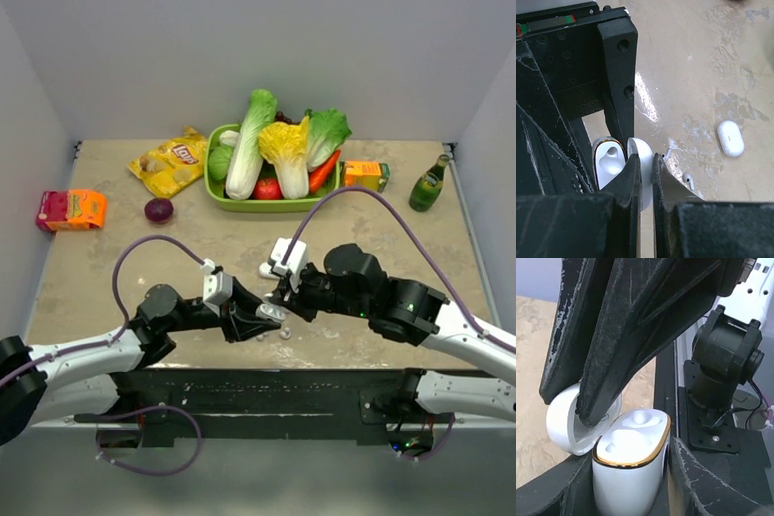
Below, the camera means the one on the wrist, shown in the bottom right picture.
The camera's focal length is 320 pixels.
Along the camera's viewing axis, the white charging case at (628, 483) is 4.0 inches out.
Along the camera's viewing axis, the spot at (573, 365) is 4.3 inches out.
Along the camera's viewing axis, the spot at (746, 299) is 15.0 inches out.
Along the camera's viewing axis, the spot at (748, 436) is 17.9 inches out.
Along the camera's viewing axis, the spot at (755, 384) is 21.6 inches out.
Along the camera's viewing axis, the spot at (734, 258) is 4.7 inches out.
